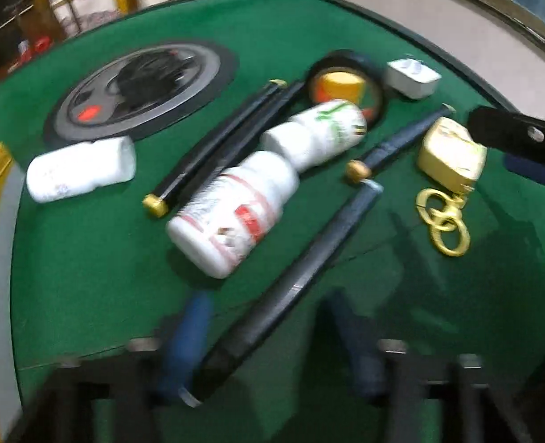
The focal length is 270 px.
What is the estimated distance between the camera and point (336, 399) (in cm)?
10.4

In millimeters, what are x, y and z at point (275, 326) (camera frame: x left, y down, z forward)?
(-1, 46, 115)

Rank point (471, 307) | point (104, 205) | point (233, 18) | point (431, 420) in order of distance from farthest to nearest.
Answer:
point (233, 18) > point (104, 205) > point (471, 307) > point (431, 420)

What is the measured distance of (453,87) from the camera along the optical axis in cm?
25.5

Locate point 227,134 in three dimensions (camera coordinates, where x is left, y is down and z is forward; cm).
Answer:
(3.0, -5.8, 17.5)

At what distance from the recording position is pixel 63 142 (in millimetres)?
194

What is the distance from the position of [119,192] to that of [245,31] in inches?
11.61

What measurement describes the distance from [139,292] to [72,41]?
65.6cm

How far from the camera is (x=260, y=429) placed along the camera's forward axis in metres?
0.096

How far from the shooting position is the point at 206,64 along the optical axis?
0.255 m

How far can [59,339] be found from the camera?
0.110 m

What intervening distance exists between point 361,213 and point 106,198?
16.2 cm

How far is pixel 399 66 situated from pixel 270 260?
0.735 feet

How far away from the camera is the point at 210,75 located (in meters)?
0.240

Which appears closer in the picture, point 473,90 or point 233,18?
point 473,90

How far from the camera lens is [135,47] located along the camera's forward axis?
307 mm

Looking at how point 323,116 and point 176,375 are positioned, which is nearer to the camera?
point 176,375

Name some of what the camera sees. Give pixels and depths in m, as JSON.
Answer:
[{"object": "dark tube", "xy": [298, 269], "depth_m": 0.125}, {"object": "yellow tin", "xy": [454, 156], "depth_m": 0.158}, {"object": "yellow jar", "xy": [338, 84], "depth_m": 0.174}, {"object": "white plug", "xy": [411, 78], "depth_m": 0.203}, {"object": "green table", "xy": [93, 260], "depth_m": 0.137}, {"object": "tape roll", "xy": [365, 60], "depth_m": 0.158}]
